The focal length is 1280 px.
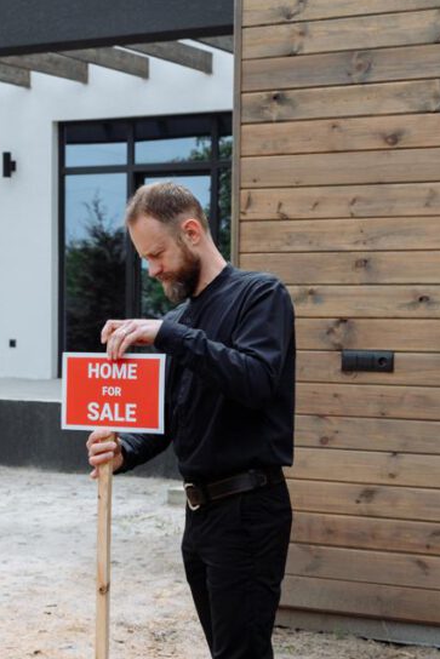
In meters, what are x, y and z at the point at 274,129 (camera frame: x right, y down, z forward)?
(0.26, -0.94, 6.11)

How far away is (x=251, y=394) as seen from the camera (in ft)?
10.6

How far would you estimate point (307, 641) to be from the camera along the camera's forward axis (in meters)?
5.96

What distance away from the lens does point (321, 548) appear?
5969 millimetres

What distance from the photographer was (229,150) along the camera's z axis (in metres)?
13.8

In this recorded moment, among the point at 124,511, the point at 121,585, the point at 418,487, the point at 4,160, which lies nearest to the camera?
the point at 418,487

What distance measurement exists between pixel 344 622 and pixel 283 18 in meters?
2.85

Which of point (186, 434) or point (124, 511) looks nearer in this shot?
point (186, 434)

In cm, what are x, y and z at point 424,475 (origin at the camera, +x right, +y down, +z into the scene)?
(91, 65, 573)

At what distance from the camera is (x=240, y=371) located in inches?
126

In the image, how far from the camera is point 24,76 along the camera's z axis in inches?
570

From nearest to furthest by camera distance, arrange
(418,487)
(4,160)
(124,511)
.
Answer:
(418,487)
(124,511)
(4,160)

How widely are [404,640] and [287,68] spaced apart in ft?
8.89

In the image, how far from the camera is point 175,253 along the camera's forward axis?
3.46 metres

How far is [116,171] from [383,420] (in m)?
9.06

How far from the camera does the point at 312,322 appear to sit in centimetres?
599

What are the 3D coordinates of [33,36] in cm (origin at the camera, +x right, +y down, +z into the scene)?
(-153, -240, 1057)

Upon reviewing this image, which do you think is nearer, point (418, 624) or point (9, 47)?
point (418, 624)

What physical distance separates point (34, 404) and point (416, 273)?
6.01m

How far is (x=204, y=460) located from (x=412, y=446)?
257 centimetres

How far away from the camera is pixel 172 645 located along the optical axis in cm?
596

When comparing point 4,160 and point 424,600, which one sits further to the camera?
point 4,160

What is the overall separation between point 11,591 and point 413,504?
96.0 inches
